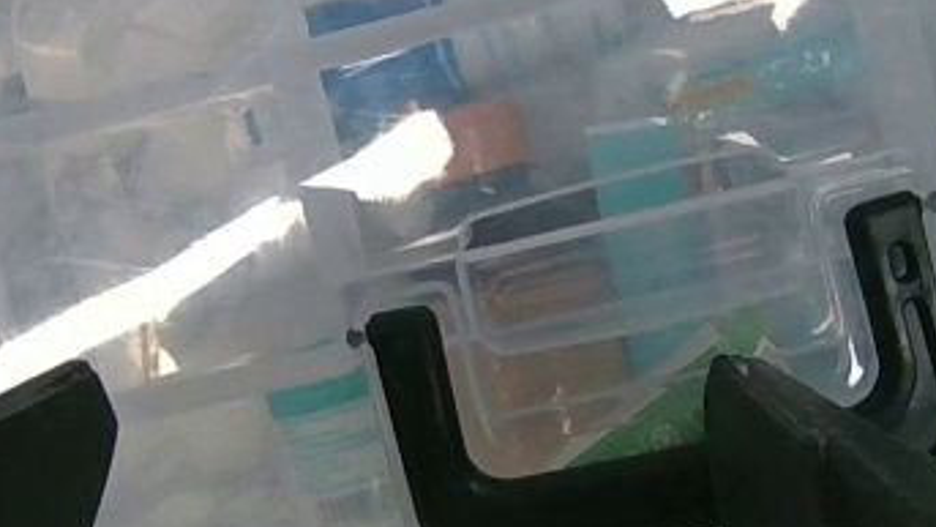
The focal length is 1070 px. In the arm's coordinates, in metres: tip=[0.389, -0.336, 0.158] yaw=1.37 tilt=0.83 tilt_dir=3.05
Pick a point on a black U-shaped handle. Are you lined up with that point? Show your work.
Black U-shaped handle: pixel (487, 522)
Where the gripper would land if lowered straight down: (410, 376)
Gap right in the image ~ 0.011 m
Gap up in the image ~ -0.021 m
Image right, in the arm's axes = (cos(yaw), sin(yaw)) = (cos(1.37), sin(1.37)) = (0.199, 0.980)
Image up, in the arm's axes = (-sin(yaw), cos(yaw)) = (-0.980, 0.199)
Move = gap right * image right + gap up * image up = 0.011 * (0.199, 0.980) + (-0.021) * (-0.980, 0.199) = (0.023, 0.007) m
Goal = tip + move = (0.389, -0.336) + (0.023, 0.007) = (0.412, -0.329) m
Length of the move = sqrt(0.023**2 + 0.007**2) = 0.024 m
Lined up (within 0.02 m)? 0.024 >= 0.02, so no
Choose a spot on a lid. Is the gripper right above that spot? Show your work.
Lid: pixel (189, 42)
Where the gripper would land if lowered straight down: (410, 376)
Gap right in the image ~ -0.081 m
Gap up in the image ~ 0.067 m
Image right, in the arm's axes = (cos(yaw), sin(yaw)) = (cos(1.37), sin(1.37)) = (0.199, 0.980)
Image up, in the arm's axes = (-sin(yaw), cos(yaw)) = (-0.980, 0.199)
Move = gap right * image right + gap up * image up = -0.081 * (0.199, 0.980) + 0.067 * (-0.980, 0.199) = (-0.082, -0.066) m
Goal = tip + move = (0.389, -0.336) + (-0.082, -0.066) = (0.307, -0.402) m
Length of the move = sqrt((-0.082)**2 + (-0.066)**2) = 0.105 m
Lined up (within 0.02 m)? 0.105 >= 0.02, so no
